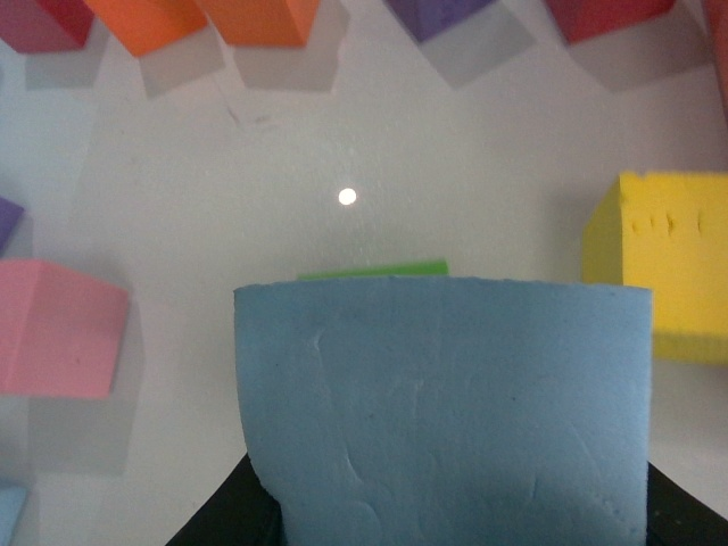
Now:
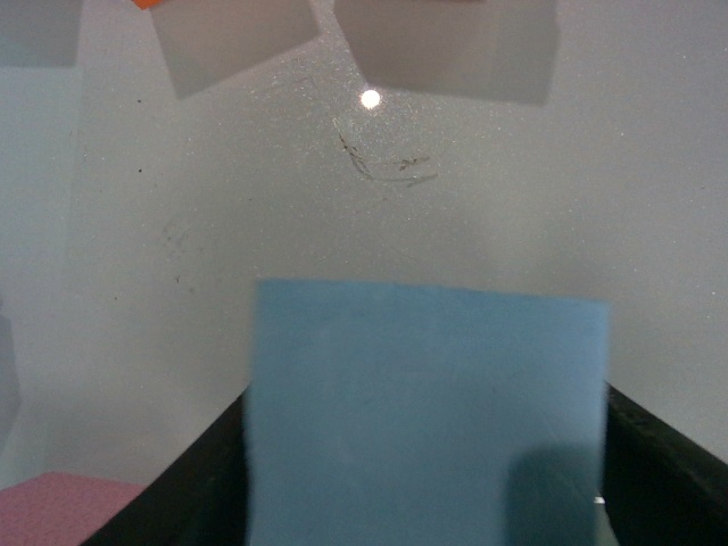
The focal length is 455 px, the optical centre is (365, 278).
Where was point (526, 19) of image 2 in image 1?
[316, 57]
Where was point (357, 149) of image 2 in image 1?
[235, 116]
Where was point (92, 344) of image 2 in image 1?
[83, 220]
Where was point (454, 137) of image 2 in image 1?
[281, 107]
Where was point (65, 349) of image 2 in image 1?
[66, 225]
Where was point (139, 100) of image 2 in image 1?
[127, 101]
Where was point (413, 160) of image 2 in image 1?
[261, 119]
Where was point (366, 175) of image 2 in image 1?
[238, 127]
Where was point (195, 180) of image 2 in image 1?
[152, 135]
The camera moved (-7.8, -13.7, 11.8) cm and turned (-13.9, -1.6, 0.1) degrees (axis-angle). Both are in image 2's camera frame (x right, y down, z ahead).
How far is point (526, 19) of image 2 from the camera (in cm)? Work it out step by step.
Same point in image 1: (316, 57)
Lens distortion: small
With the camera's turn undone = (316, 57) rotated by (13.9, 1.6, -0.1) degrees = (321, -100)
Shift in x = 321 - 526 = -205 px
Pixels from centre = 321 - 365 = -44 px
Depth = (focal length * move right - pixels from centre * move ahead) / shift = (455 * (-7.8) - (-44) * 11.8) / (-205) = (-3549 - (-519.2)) / (-205) = -3029.8 / (-205) = 14.8 cm
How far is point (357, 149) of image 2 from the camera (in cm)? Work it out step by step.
Same point in image 1: (235, 116)
Lens distortion: small
With the camera's turn undone = (235, 116) rotated by (13.9, 1.6, -0.1) degrees = (233, -21)
Shift in y = -21 - 149 = -170 px
Pixels from centre = -21 - 278 = -299 px
Depth = (focal length * move down - pixels from centre * move ahead) / shift = (455 * (-13.7) - (-299) * 11.8) / (-170) = (-6233.5 - (-3528.2)) / (-170) = -2705.3 / (-170) = 15.9 cm
